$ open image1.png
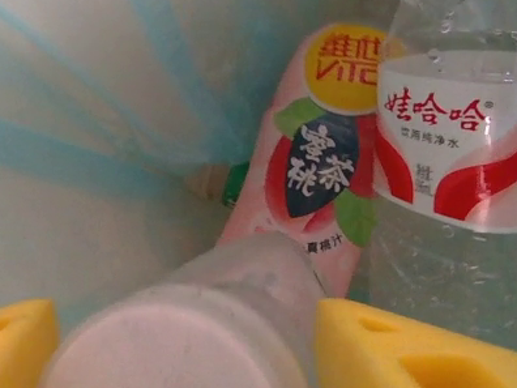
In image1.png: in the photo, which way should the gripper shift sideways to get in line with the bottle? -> right
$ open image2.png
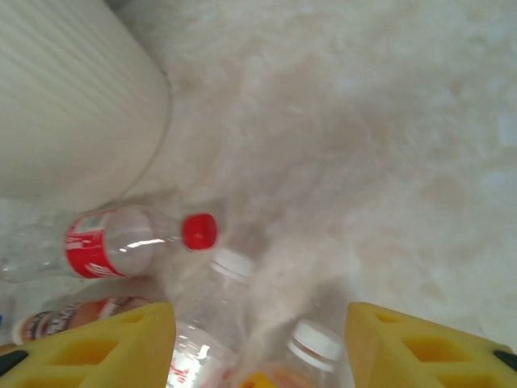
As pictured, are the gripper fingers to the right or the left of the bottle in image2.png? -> right
